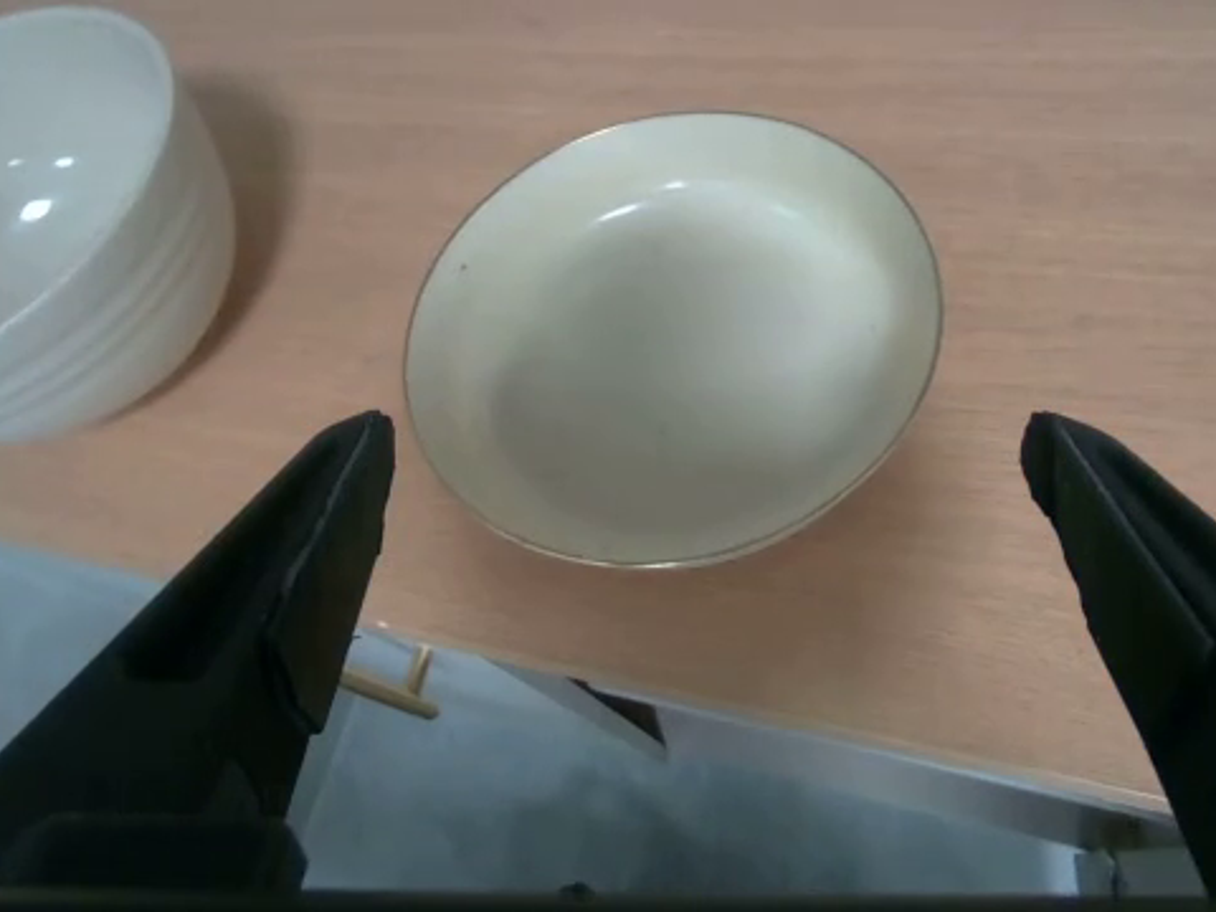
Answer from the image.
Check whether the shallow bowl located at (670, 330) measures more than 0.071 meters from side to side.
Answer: Yes
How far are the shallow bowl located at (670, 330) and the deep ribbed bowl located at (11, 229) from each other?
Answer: 0.238 meters
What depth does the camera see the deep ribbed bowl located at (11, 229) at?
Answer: 0.291 meters
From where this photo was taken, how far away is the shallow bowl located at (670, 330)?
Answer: 0.253 meters
